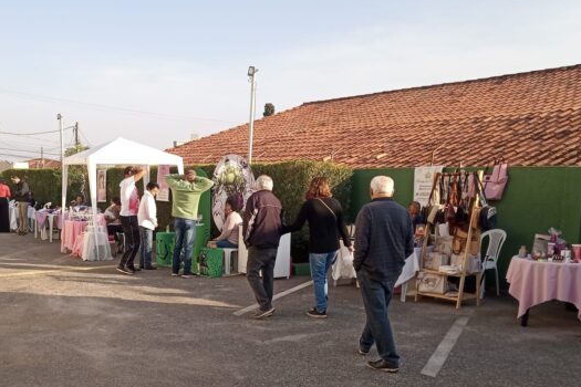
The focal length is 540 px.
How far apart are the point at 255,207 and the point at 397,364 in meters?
2.68

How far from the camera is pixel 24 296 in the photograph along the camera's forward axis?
7.71 meters

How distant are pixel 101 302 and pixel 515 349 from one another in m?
5.23

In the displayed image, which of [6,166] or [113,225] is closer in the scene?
[113,225]

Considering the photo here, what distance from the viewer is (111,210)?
1286cm

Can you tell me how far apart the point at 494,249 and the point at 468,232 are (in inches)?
49.4

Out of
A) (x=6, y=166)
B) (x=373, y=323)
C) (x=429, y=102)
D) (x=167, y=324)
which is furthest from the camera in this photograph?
(x=6, y=166)

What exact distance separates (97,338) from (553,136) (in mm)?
9216

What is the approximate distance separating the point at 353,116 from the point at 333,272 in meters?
11.2

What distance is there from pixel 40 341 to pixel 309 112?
58.9 ft

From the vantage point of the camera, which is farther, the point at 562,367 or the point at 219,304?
the point at 219,304

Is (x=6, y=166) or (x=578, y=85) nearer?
(x=578, y=85)

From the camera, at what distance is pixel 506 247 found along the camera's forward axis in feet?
28.8

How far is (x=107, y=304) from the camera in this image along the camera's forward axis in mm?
7273

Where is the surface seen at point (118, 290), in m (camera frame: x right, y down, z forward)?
(-2.62, 1.48, 8.23)

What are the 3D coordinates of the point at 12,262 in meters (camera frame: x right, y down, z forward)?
(-5.68, 1.42, 11.04)

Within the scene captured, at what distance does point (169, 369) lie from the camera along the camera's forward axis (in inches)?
189

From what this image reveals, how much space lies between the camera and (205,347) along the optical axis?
17.8ft

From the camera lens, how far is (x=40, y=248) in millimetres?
13475

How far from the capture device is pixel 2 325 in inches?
244

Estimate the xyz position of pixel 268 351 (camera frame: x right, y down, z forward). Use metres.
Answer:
(-0.22, 1.57, 5.38)

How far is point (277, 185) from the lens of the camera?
11.1 m

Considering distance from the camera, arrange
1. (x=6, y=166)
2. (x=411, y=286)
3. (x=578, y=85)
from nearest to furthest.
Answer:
(x=411, y=286) < (x=578, y=85) < (x=6, y=166)
